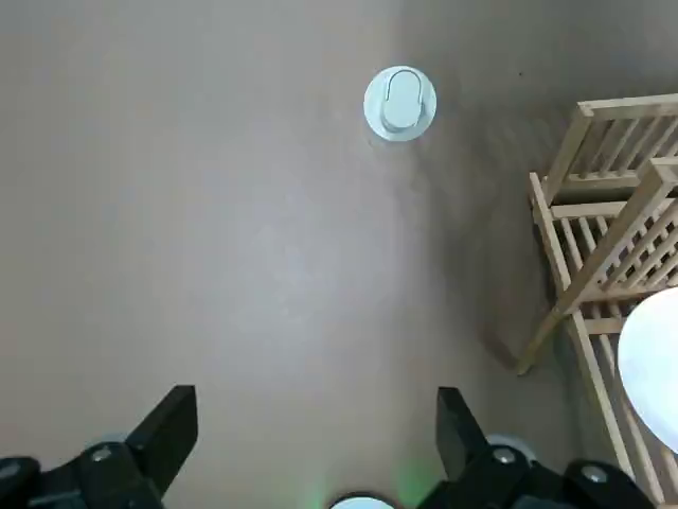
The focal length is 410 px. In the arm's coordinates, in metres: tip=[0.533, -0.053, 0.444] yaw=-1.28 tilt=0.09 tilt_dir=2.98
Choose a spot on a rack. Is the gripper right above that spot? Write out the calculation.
Rack: pixel (605, 266)
Going straight down, the gripper lands at: (352, 231)
Gap right in the picture ≈ 0.242 m
Gap up in the picture ≈ -0.005 m
Picture right, in the arm's axes = (cos(yaw), sin(yaw)) = (cos(-1.28), sin(-1.28)) = (0.287, -0.958)
Picture up, in the arm's axes = (-sin(yaw), cos(yaw)) = (0.958, 0.287)
Move = gap right × picture right + gap up × picture up = 0.242 × (0.287, -0.958) + (-0.005) × (0.958, 0.287) = (0.065, -0.233) m
Target = tip + move = (0.533, -0.053) + (0.065, -0.233) = (0.598, -0.286) m
Distance to move = √(0.065² + (-0.233)²) = 0.242 m
Lined up (within 0.02 m)? 0.242 ≥ 0.02, so no
